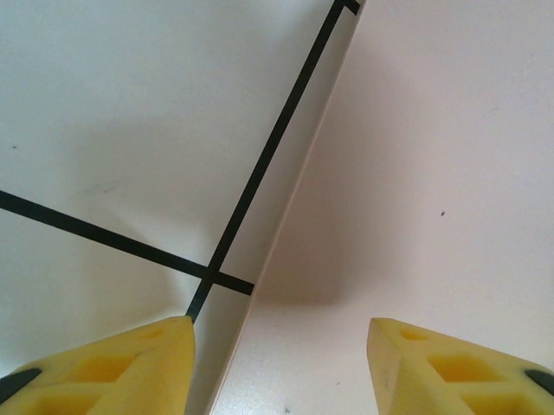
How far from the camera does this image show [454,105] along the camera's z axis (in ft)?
0.46

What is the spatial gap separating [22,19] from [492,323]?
0.718 ft

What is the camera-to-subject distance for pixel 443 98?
13.7 centimetres

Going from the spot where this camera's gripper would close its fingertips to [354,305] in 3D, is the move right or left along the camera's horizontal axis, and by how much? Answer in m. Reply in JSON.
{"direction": "right", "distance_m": 0.029}

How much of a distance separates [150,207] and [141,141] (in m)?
0.02

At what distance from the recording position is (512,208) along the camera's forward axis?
16.6 cm

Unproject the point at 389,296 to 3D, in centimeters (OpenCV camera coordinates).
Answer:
(4.7, 3.6, 14.0)

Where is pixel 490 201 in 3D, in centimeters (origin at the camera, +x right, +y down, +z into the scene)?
(10.0, -0.4, 15.8)

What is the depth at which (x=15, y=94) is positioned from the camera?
0.260ft

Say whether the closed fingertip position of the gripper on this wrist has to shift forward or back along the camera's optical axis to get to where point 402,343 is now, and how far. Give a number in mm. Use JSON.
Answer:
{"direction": "back", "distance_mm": 20}

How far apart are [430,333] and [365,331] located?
0.06 meters

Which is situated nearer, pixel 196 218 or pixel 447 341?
pixel 447 341

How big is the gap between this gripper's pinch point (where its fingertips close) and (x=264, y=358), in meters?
0.03

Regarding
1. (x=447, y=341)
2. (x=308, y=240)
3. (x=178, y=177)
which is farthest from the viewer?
(x=308, y=240)

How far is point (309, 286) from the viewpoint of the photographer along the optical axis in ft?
0.40

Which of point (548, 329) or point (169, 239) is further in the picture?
point (548, 329)

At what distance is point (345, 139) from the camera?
0.12 meters

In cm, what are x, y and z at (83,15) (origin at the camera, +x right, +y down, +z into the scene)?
(-4.7, -4.7, 8.3)

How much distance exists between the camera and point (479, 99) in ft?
0.48

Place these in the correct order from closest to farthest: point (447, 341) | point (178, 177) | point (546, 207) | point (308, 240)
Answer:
point (447, 341) → point (178, 177) → point (308, 240) → point (546, 207)

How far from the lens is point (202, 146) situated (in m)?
0.10

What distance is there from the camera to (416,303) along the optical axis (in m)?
0.15

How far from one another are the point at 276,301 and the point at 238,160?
0.162 ft

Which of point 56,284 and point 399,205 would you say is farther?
point 399,205

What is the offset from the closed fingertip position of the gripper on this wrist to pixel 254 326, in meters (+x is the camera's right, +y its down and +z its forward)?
(-0.008, 0.005, 0.021)

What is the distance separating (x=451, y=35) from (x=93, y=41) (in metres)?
0.13
